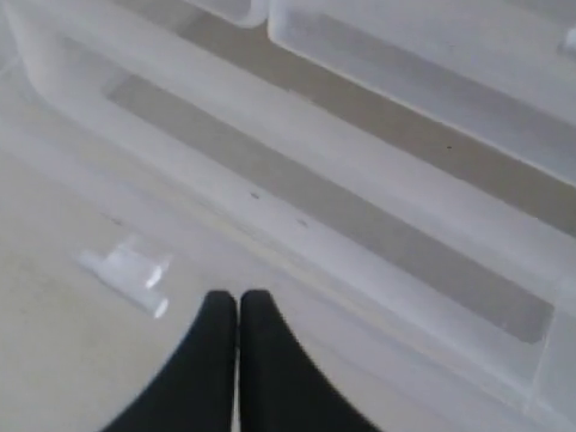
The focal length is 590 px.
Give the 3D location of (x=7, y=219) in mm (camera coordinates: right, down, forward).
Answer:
(-143, 2, 296)

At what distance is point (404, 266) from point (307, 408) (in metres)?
0.23

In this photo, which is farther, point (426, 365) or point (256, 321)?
point (426, 365)

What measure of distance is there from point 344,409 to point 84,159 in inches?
10.91

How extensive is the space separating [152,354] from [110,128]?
133mm

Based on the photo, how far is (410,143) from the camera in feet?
1.14

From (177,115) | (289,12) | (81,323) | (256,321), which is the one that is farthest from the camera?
(177,115)

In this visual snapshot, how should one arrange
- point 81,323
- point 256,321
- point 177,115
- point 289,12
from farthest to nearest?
point 177,115 > point 81,323 > point 289,12 > point 256,321

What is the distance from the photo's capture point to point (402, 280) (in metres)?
0.29

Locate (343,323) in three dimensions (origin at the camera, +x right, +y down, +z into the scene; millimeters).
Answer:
(26, 50, 283)

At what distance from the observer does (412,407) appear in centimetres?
26.5

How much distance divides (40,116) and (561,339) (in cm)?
29.7

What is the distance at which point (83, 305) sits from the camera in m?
0.27

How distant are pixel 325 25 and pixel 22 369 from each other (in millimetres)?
194

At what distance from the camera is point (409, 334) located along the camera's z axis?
28.3 cm

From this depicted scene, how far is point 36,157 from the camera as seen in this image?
32.0cm

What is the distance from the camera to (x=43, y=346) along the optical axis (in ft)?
0.86

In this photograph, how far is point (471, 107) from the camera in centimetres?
16.7

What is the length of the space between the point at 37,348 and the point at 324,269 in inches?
5.41

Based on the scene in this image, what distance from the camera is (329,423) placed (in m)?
0.07

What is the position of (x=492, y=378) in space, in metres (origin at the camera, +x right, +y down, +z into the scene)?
(0.089, 0.071, 0.273)

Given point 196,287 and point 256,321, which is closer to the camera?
point 256,321
